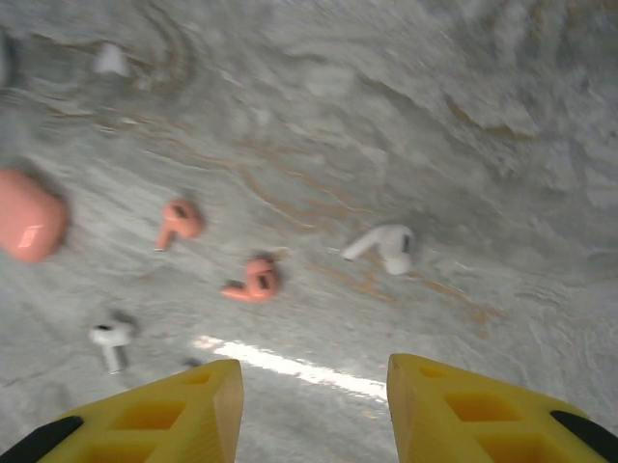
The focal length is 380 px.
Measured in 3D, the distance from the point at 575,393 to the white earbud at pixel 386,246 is 9.9 centimetres.
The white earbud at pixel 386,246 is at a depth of 16.4 centimetres.
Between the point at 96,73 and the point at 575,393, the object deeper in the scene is the point at 96,73.
